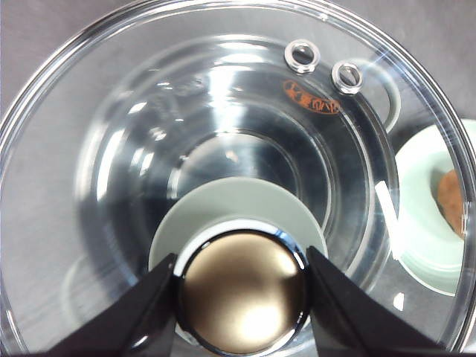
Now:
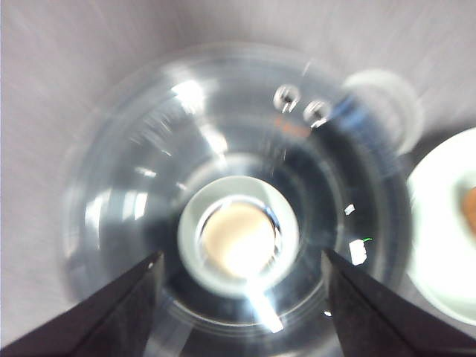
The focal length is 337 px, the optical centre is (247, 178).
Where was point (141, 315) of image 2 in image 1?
on the gripper
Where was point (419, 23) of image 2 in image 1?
[404, 20]
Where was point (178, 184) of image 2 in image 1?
[179, 157]
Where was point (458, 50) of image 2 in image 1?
[438, 47]
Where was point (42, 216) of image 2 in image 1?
[40, 187]
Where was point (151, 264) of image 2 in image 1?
on the gripper
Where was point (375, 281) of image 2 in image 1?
on the gripper
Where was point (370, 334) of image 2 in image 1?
on the gripper
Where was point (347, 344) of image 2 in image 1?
on the gripper
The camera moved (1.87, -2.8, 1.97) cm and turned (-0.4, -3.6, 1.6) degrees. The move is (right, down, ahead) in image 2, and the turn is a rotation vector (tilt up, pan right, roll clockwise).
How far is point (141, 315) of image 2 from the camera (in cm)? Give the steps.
Match in image 1: it moves with the camera, so can't triangulate
Depth ≈ 10.1 cm
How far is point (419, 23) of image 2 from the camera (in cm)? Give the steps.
Match in image 1: (404, 20)
Lens distortion: small
Corrected for the turn = (404, 20) rotated by (0.4, 3.6, -1.6) degrees = (426, 7)
Disparity in y = 7 − 23 = -16 px
Pixels from centre = 7 − 178 = -171 px
Depth = (focal length × move down − pixels from centre × move ahead) / disparity = (337 × (-2.8) − (-171) × 1.97) / (-16) = (-943.6 − (-336.87)) / (-16) = -606.73 / (-16) = 37.9 cm
